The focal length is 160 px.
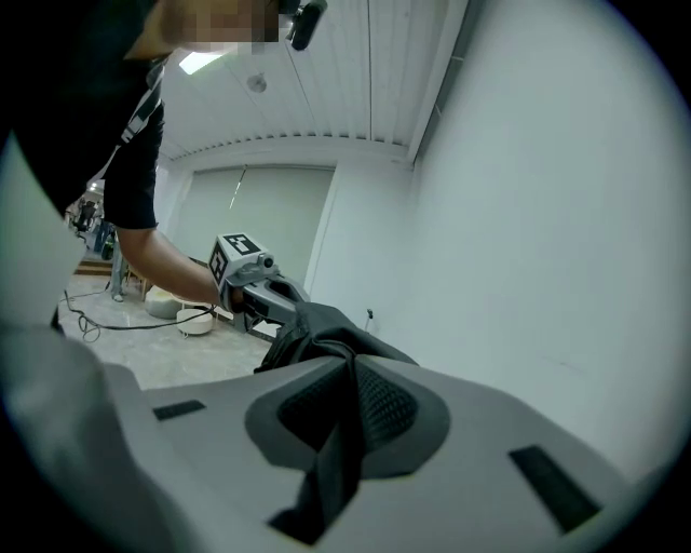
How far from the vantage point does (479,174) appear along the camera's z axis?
504 millimetres

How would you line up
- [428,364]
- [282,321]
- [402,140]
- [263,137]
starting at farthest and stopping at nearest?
1. [263,137]
2. [402,140]
3. [428,364]
4. [282,321]

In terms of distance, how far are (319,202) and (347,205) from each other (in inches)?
17.91

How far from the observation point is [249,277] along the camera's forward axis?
0.741ft

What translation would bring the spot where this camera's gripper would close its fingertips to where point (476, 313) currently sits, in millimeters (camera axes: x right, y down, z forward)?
(402, 65, 324)

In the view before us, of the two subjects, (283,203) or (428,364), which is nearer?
(428,364)

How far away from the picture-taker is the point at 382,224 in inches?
68.53

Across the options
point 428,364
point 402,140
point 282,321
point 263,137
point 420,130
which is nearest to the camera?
point 282,321

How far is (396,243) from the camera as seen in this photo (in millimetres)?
1711

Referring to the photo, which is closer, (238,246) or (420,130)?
(238,246)

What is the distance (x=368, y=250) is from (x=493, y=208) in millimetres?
1355

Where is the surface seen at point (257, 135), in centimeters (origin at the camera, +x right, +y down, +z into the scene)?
(-136.9, -207.7, 177.9)

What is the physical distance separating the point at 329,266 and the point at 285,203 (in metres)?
1.140

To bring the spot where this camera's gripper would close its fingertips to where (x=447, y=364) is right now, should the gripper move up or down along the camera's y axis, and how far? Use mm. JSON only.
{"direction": "down", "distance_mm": 267}

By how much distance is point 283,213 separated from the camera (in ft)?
6.732

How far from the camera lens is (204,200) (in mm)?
2234

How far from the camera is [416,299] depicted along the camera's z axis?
3.358 ft

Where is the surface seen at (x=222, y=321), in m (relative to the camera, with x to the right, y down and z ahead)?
(-1.807, 0.646, 1.937)

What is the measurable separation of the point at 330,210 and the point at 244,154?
1818 mm

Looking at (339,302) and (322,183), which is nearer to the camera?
(339,302)

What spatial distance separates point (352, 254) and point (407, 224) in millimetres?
683

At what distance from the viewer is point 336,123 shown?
4.968ft

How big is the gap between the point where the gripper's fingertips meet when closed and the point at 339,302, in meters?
1.664

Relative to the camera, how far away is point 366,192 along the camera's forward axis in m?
1.776

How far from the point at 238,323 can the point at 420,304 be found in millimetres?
933

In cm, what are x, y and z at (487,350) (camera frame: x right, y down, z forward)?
(35.9, 19.5, 33.1)

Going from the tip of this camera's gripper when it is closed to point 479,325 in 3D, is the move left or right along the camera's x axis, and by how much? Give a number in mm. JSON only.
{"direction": "right", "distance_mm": 388}
